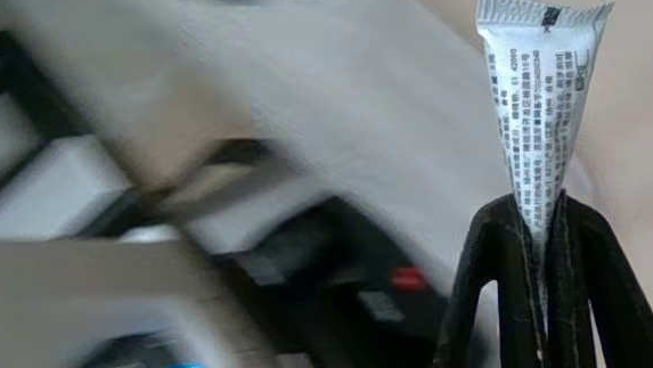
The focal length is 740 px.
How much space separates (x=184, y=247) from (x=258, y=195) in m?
0.436

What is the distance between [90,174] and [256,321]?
16.2cm

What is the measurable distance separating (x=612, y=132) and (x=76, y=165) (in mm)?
429

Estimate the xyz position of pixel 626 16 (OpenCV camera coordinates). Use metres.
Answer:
(0.121, -0.069, 0.288)

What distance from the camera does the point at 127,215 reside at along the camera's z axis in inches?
22.84

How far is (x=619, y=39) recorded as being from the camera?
0.288 metres

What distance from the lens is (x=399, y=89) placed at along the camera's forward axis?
1.069 ft

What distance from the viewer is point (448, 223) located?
12.05 inches

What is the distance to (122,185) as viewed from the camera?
22.94 inches

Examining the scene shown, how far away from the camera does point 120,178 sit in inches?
23.07

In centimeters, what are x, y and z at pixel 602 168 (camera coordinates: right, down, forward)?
(11.0, -0.7, 28.3)

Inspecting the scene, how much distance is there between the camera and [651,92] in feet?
0.915

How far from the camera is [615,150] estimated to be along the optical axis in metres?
0.282

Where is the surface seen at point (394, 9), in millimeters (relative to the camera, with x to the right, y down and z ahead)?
(31, -77, 333)

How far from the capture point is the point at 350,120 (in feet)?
1.090

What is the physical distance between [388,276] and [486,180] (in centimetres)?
60.7
